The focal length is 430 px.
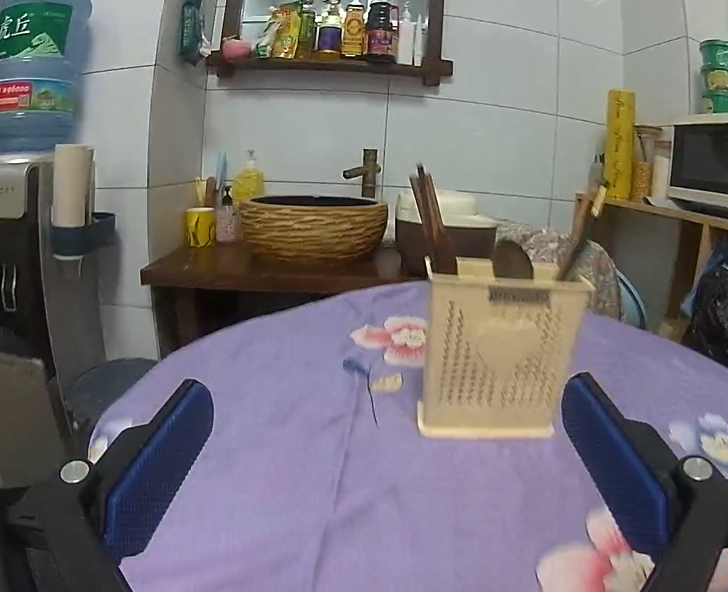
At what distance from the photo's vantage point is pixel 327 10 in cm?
111.1

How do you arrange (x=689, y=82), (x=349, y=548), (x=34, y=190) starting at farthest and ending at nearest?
(x=689, y=82)
(x=34, y=190)
(x=349, y=548)

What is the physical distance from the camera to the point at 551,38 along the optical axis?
1207 millimetres

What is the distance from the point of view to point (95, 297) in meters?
0.973

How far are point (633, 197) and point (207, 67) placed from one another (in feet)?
4.715

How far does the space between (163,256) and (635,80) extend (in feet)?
5.407

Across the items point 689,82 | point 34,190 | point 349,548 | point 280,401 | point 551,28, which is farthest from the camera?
point 551,28

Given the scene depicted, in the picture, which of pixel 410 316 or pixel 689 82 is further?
pixel 689 82

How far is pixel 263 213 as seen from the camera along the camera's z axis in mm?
945

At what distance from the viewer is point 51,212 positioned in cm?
70.8

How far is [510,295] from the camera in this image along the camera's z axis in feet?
1.099

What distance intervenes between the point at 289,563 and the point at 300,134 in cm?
125.4

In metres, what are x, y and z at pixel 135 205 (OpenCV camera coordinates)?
(-0.556, -0.206, 0.924)

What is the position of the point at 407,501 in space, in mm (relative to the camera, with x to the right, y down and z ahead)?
(31, 157, 301)

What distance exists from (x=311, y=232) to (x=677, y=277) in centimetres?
107.2

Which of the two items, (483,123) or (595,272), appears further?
(483,123)

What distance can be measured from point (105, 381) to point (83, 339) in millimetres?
128

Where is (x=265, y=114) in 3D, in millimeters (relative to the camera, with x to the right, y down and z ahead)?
(-320, -566, 1256)

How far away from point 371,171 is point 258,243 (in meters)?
0.442

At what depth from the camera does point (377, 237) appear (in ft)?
3.414

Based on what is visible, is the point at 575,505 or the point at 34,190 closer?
the point at 575,505

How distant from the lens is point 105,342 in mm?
1021

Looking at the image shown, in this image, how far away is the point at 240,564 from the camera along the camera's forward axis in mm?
230
